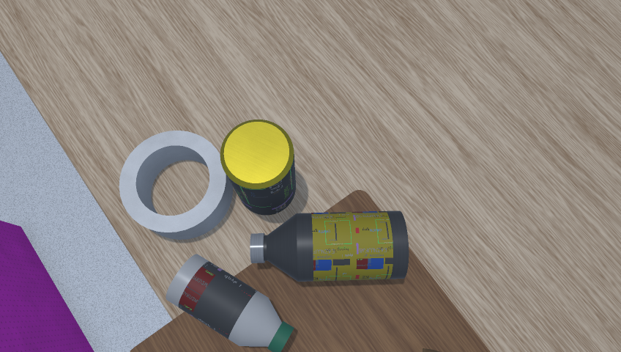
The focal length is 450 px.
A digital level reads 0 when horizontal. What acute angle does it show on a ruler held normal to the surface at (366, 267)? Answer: about 44°
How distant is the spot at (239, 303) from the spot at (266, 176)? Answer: about 5.1 inches
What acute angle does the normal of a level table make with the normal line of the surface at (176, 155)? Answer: about 90°
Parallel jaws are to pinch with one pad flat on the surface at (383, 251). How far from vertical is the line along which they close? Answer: about 18°
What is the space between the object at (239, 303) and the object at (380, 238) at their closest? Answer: about 0.8 inches
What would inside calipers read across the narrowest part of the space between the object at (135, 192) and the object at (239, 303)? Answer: about 0.9 inches
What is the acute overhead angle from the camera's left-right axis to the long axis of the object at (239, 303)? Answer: about 30°
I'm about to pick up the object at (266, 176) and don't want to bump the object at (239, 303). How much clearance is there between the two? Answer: about 2.7 inches
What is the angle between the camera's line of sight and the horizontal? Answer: about 73°
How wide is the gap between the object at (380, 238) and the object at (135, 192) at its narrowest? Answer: about 1.7 inches
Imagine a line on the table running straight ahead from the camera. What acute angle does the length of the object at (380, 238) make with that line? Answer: about 85°
